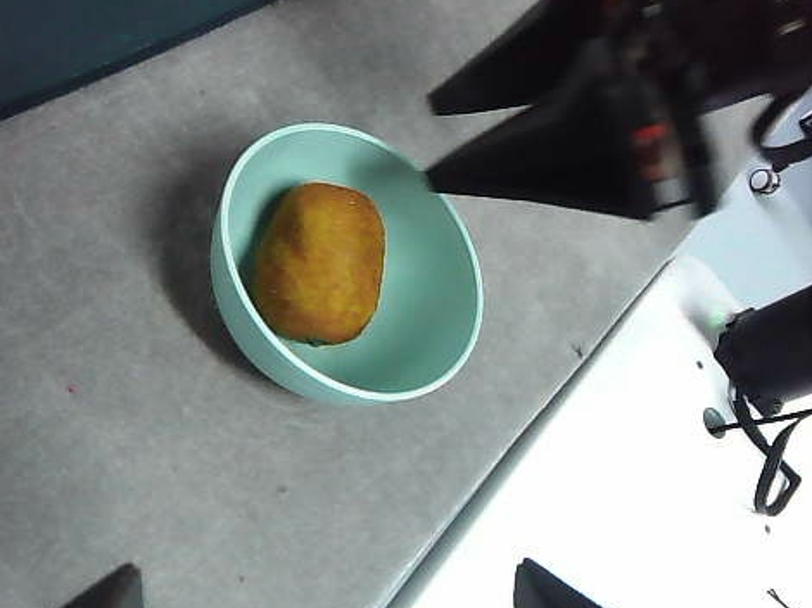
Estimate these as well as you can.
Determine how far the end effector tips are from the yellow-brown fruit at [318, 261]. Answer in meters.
0.210 m.

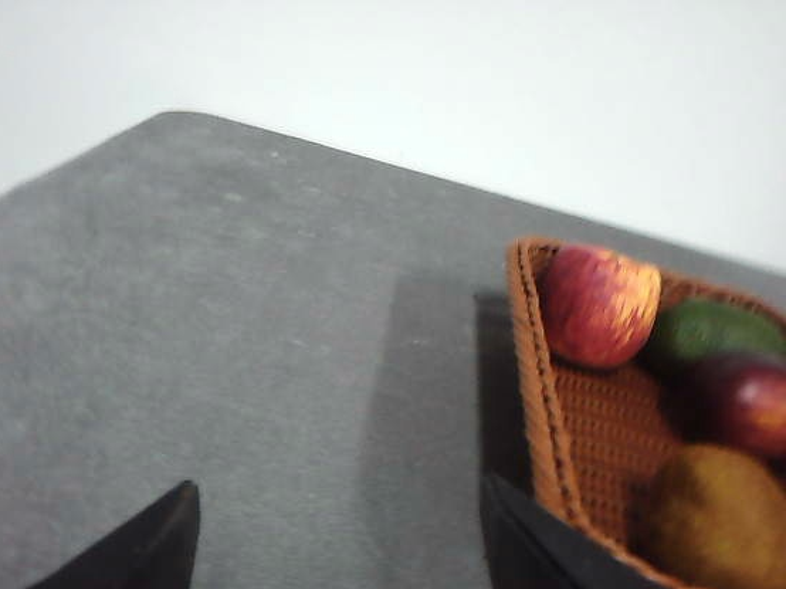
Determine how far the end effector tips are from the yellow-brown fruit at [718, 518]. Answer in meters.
0.203 m.

